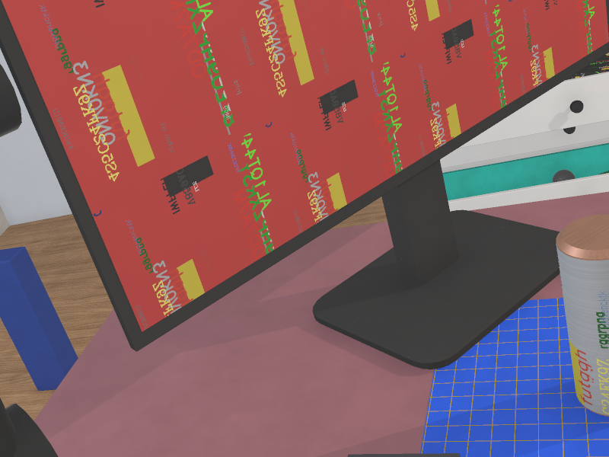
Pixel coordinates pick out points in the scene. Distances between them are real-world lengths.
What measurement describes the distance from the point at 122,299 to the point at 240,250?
0.095 m

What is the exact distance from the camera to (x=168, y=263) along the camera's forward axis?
0.539 metres

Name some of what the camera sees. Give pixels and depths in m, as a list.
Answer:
- monitor (294, 148): 0.588 m

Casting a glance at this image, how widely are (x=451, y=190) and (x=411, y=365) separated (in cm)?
145.3

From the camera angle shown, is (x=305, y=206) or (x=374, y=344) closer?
(x=305, y=206)

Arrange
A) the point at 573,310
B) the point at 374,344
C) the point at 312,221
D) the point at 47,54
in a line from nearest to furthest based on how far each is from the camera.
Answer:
the point at 47,54
the point at 573,310
the point at 312,221
the point at 374,344

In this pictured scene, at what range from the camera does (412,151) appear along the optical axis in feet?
2.188

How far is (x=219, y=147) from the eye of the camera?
1.792 ft

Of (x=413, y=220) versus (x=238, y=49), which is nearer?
(x=238, y=49)

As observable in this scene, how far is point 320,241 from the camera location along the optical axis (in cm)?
88.1

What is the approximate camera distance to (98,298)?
8.700ft

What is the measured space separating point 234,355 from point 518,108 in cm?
35.4

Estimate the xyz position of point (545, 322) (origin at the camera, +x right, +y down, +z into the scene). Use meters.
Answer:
(0.199, 0.078, 0.647)

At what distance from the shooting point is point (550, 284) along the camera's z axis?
0.693m

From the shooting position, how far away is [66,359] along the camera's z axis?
2.193 metres

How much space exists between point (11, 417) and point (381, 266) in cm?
42.5

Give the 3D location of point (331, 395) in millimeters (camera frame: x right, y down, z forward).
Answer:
(22, 136, 636)

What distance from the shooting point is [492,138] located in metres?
1.745
